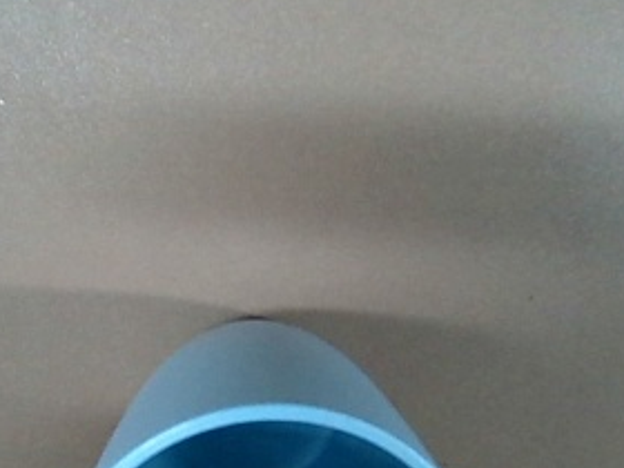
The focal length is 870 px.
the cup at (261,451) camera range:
9.8 inches.
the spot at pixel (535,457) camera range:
10.2 inches.
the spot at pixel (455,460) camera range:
10.1 inches.
